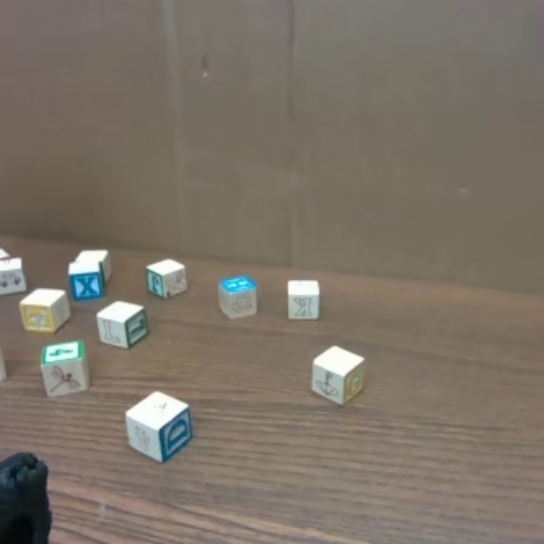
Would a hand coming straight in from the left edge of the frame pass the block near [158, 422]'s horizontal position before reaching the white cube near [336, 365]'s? yes
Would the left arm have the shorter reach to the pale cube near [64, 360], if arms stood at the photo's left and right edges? yes
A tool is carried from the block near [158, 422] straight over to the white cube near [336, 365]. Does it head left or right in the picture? right
